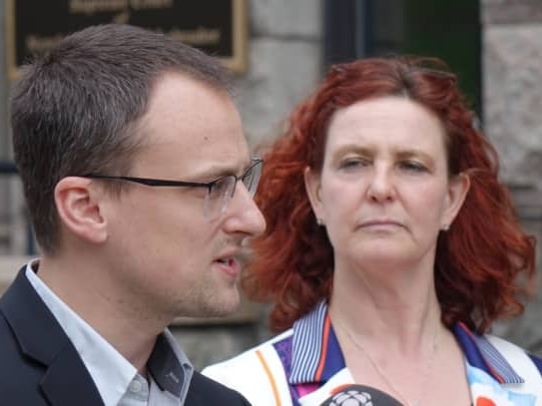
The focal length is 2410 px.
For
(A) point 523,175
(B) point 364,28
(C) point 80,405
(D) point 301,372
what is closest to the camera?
(C) point 80,405

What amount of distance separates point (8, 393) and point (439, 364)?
8.64 feet

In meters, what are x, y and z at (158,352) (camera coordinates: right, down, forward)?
(-0.23, 0.31, 4.99)

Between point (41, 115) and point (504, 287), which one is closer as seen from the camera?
point (41, 115)

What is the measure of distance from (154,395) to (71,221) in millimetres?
404

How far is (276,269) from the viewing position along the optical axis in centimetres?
729

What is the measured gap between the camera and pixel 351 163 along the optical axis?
667 centimetres

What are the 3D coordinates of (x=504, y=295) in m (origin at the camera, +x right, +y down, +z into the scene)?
(0.71, 0.28, 7.34)

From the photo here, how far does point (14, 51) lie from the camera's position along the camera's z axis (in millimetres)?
12450

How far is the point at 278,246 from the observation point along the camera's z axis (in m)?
7.34

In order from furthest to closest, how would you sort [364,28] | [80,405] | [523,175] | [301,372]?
1. [364,28]
2. [523,175]
3. [301,372]
4. [80,405]

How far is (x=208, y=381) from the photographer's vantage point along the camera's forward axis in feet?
17.3

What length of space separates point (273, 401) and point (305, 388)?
0.13 metres

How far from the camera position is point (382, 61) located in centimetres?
715

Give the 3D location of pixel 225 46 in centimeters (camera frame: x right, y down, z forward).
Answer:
(-22, -75, 1146)

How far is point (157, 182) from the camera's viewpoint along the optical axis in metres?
4.70

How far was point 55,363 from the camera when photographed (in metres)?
4.46

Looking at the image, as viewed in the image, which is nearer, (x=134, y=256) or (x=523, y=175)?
(x=134, y=256)

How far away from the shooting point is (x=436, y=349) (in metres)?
6.84

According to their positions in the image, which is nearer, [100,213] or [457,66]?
[100,213]

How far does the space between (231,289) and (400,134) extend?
194cm

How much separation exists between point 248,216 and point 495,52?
4.96 metres

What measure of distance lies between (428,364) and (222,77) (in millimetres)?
1850
